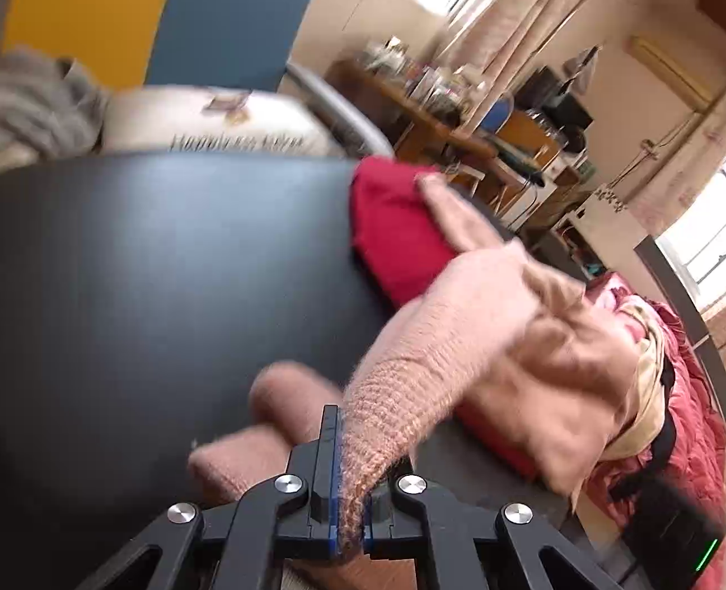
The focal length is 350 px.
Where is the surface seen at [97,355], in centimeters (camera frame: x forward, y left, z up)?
(16.2, 16.1, -3.4)

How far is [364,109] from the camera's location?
136.0 cm

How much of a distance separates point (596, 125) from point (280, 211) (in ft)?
9.299

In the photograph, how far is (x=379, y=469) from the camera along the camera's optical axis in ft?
0.294

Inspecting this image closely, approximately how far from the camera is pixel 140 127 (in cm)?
45.8

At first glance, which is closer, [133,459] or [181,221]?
[133,459]

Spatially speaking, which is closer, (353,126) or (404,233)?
(404,233)

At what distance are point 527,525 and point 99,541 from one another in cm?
18.7

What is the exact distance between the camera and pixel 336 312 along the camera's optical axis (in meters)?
0.284

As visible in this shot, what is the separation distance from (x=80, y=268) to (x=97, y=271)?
0.015 metres

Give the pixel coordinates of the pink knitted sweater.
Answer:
(543,347)

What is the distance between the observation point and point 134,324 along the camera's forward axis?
187 mm

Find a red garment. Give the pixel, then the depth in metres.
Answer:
[392,229], 0.400 metres

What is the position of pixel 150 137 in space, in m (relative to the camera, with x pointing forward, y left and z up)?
(0.463, 0.355, 0.279)

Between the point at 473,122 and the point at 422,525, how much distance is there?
62.14 inches

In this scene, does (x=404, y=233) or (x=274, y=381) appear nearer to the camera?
(x=274, y=381)

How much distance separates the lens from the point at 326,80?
3.871 feet

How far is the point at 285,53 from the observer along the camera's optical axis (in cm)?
74.6

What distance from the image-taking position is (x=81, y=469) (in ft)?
0.386
